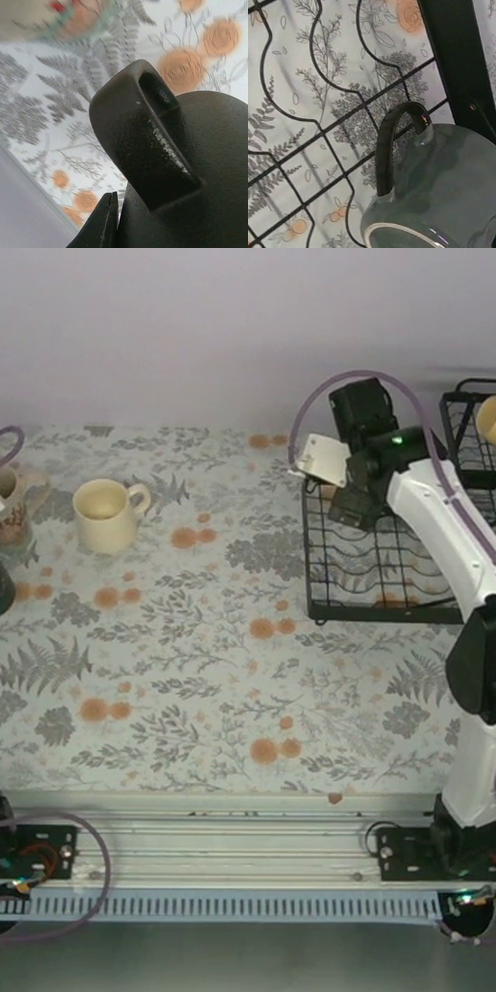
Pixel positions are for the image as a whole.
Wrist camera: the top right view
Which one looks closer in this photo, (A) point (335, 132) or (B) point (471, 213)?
(B) point (471, 213)

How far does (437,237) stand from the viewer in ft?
0.795

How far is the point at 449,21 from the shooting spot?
0.272 metres

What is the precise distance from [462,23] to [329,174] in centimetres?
14.8

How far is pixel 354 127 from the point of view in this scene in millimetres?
318

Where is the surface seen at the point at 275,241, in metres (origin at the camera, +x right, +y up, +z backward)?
(-0.070, -0.086, -0.310)

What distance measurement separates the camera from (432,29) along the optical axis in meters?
0.293

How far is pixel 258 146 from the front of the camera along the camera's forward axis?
0.282 metres

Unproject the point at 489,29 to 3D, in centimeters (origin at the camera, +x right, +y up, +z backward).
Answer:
(10.7, 8.6, -36.5)

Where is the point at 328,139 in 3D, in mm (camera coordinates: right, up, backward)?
(-31, -12, -310)

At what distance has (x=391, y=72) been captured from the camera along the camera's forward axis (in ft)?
1.057

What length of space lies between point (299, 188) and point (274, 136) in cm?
4.7

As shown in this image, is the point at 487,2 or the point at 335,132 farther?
the point at 487,2

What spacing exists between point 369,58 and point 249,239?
155 millimetres

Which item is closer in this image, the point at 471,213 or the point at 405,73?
the point at 471,213

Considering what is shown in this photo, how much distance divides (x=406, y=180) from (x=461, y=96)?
0.268ft

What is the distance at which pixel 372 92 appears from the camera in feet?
1.044

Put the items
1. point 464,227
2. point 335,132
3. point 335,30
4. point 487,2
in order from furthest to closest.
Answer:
point 487,2, point 335,132, point 335,30, point 464,227

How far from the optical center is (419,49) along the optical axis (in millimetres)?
330

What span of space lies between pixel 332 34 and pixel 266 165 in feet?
0.327

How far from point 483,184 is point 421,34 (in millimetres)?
130

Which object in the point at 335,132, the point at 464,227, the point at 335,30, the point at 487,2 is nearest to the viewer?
the point at 464,227

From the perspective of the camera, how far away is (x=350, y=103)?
310 mm
